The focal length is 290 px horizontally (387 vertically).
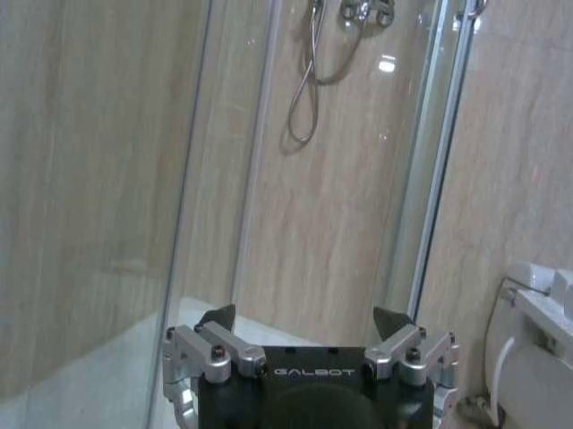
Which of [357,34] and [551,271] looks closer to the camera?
[551,271]

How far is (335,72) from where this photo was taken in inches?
47.06

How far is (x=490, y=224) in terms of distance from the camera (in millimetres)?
1139

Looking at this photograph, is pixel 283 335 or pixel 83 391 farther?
pixel 283 335

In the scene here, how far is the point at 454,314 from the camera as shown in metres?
1.157

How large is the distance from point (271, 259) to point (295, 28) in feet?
2.397

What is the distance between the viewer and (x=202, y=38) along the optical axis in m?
0.426

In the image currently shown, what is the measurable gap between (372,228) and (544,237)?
64.5 cm

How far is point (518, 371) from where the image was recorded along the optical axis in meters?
0.910

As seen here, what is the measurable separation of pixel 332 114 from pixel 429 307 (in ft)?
2.309

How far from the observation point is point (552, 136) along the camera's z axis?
3.646 ft

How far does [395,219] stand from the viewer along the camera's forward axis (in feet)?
3.861

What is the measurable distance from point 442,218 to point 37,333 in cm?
122.6

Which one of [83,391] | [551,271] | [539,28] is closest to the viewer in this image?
[83,391]

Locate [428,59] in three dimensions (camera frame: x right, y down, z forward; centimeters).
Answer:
(53.3, -46.2, 113.8)

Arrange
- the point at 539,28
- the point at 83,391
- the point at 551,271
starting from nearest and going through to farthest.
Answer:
1. the point at 83,391
2. the point at 551,271
3. the point at 539,28

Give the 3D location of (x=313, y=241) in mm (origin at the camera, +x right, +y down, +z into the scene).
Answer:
(91, 77, 1212)

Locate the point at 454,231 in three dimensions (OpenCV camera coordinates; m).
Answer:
(0.644, 0.045, 1.154)

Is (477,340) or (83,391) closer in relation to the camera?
(83,391)

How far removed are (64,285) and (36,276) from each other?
50mm

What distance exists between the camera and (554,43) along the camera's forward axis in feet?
3.632

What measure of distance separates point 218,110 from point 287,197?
2.584ft

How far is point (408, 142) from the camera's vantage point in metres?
1.163
